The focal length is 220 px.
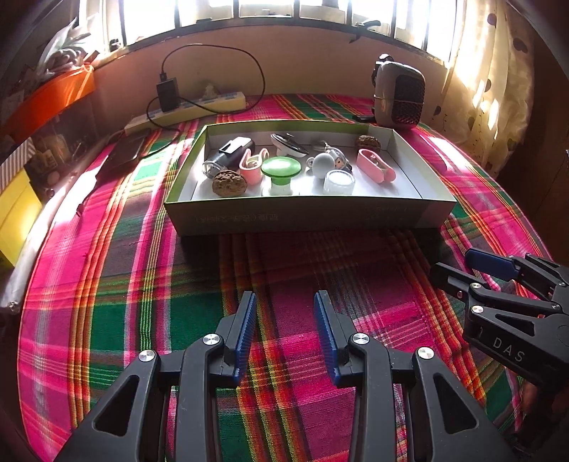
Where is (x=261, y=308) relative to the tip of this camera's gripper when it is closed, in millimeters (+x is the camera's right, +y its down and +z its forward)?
(-14, 6, 0)

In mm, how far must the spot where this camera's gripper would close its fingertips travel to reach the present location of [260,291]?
17

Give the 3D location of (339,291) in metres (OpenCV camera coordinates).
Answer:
(0.036, 0.033, 0.139)

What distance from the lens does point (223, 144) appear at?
246mm

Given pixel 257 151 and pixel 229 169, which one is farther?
pixel 257 151

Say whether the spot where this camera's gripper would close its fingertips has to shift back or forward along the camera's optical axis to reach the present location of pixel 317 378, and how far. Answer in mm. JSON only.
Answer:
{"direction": "back", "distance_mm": 27}

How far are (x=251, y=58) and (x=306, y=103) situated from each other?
183 mm

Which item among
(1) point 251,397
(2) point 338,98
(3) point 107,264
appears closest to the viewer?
(1) point 251,397

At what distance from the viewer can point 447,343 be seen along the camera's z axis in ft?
0.357

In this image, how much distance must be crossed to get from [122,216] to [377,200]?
0.239 metres

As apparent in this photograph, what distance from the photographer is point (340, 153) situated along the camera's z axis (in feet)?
0.717

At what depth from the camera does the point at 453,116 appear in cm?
49.6

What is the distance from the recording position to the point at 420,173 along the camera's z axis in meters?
0.199

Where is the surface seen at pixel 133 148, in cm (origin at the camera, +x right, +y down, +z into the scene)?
(-23.5, -14.4, 25.9)

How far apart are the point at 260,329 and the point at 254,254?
0.181 feet

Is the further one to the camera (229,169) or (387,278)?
(229,169)

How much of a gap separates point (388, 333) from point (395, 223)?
0.091 meters

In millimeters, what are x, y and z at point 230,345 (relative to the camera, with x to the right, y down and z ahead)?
(-20, 40, 76)

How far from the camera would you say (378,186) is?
0.690ft

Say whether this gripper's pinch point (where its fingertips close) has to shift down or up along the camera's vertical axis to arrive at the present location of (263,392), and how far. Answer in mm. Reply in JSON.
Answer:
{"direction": "down", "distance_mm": 47}

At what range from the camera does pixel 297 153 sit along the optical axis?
216 millimetres

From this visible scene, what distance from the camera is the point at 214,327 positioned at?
0.398 feet

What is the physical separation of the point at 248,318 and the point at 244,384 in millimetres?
43

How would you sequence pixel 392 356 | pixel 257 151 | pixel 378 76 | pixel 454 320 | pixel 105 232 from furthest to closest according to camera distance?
pixel 378 76
pixel 257 151
pixel 105 232
pixel 454 320
pixel 392 356

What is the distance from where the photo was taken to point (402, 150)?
8.95 inches

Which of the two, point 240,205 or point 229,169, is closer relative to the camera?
point 240,205

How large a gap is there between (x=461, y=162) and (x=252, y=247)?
40.7 centimetres
